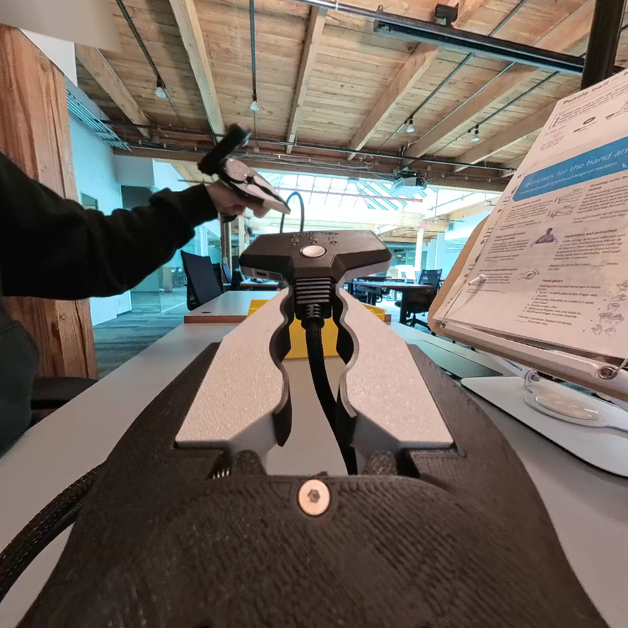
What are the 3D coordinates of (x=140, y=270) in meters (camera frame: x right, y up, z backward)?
(-0.332, 0.082, -0.505)

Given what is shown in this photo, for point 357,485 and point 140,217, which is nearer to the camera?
point 357,485

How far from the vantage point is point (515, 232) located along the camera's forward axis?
385 millimetres

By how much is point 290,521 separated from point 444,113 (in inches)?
222.36

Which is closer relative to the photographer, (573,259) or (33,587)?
(33,587)

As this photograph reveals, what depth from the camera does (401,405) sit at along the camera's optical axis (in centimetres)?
7.2

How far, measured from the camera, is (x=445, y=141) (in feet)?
16.298

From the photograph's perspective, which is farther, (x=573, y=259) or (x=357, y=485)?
(x=573, y=259)

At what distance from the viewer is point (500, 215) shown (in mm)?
425

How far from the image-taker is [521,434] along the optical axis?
305 millimetres

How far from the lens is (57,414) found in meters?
0.317

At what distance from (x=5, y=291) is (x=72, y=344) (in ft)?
1.742

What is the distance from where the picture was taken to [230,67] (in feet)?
10.895

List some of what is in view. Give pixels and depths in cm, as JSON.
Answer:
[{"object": "switch", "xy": [314, 253], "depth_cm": 16.0}]

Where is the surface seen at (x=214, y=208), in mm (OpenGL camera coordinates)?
(-205, 216, -541)

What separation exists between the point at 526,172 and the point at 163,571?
0.593 metres

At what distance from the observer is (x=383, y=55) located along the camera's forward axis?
3093mm
